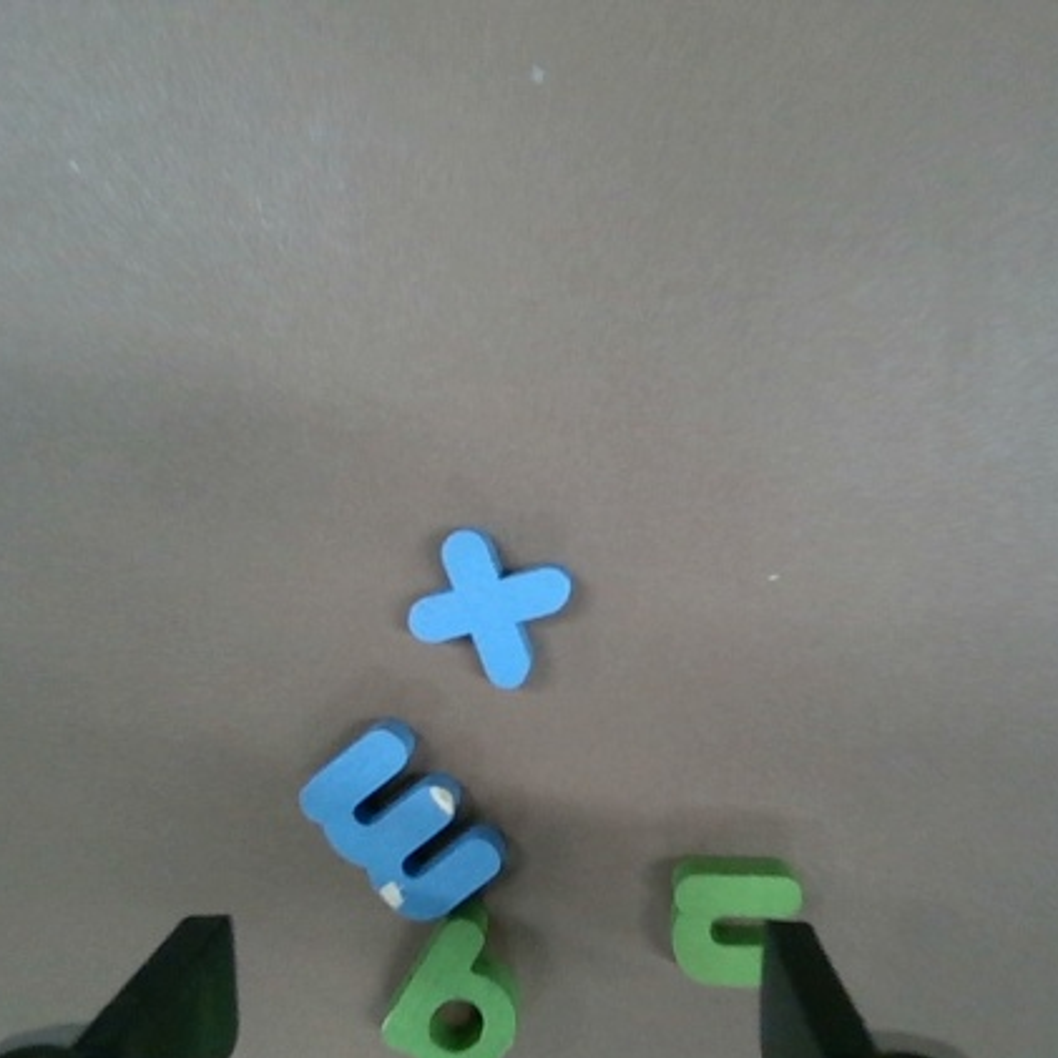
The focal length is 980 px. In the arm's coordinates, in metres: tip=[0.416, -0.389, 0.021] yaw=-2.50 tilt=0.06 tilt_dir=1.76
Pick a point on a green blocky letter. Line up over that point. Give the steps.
Green blocky letter: at (453, 1016)
Spot straight below the gripper: (511, 903)
Error right in the picture ≈ -0.012 m
Error up in the picture ≈ -0.025 m
Picture right, in the arm's axes = (cos(yaw), sin(yaw)) = (cos(-2.50), sin(-2.50)) = (-0.801, -0.598)
Picture up, in the arm's axes = (-sin(yaw), cos(yaw)) = (0.598, -0.801)
Move = error right * picture right + error up * picture up = -0.012 * (-0.801, -0.598) + (-0.025) * (0.598, -0.801) = (-0.005, 0.027) m
New position = tip + move = (0.416, -0.389) + (-0.005, 0.027) = (0.411, -0.362) m
Distance to move = sqrt((-0.005)^2 + 0.027^2) = 0.027 m
Lined up before the move (within 0.02 m)? 0.027 >= 0.02, so no
